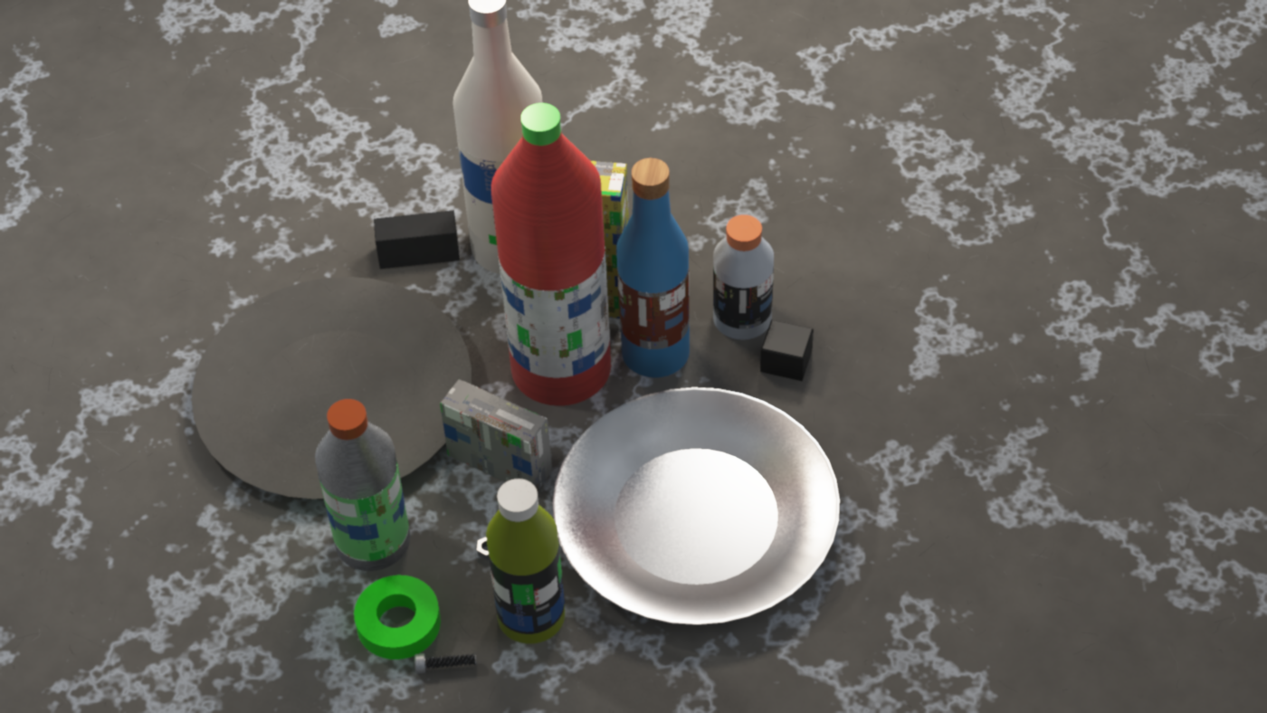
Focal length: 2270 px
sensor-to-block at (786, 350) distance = 6.4 ft
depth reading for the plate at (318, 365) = 6.5 ft
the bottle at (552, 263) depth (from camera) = 5.9 ft
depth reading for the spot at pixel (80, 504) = 6.3 ft
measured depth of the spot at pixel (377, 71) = 7.3 ft
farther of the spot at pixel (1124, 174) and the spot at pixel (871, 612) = the spot at pixel (1124, 174)
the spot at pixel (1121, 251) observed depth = 6.7 ft
